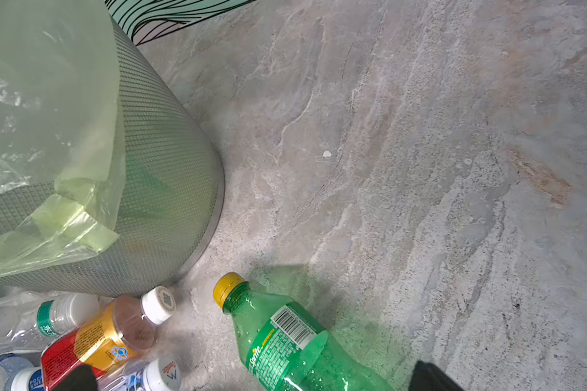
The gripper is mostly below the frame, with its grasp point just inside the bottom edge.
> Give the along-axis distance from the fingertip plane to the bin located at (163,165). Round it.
20 centimeters
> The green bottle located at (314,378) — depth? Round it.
23 centimeters
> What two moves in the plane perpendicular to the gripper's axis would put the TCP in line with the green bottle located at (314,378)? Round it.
right: 5 centimeters / down: 12 centimeters
